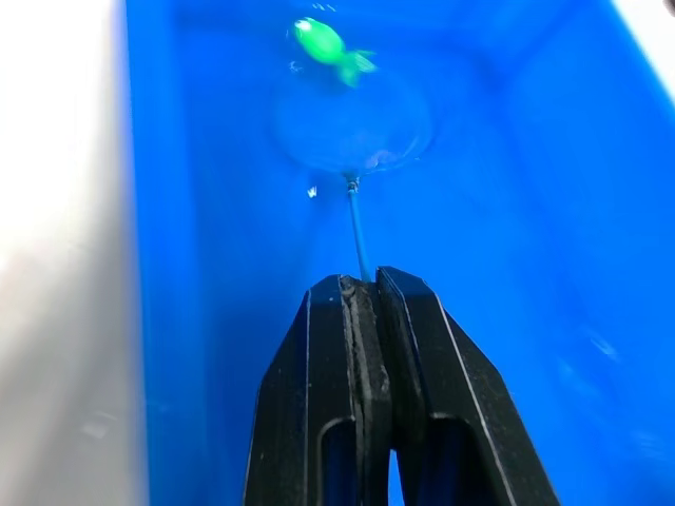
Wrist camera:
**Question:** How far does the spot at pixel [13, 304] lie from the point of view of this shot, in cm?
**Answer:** 12.7 cm

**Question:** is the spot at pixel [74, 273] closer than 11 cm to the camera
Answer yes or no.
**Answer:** no

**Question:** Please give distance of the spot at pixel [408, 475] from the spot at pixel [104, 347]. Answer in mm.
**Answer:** 113 mm

